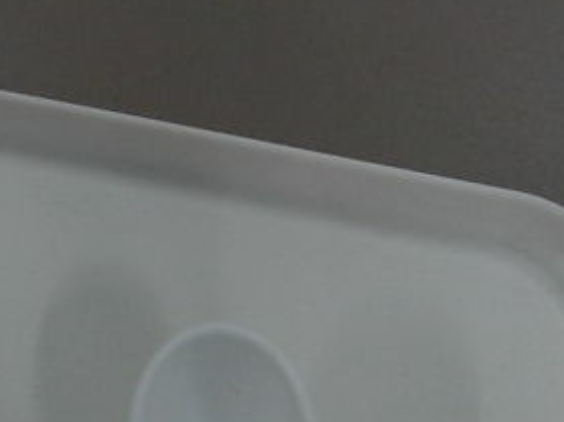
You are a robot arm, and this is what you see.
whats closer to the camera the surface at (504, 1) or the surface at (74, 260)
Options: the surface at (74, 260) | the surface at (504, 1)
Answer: the surface at (74, 260)
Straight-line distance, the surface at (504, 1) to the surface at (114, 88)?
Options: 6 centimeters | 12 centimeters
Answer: 12 centimeters
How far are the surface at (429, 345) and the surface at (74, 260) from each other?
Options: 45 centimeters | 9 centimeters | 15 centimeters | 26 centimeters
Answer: 9 centimeters
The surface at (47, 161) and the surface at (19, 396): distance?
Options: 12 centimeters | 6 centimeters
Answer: 6 centimeters
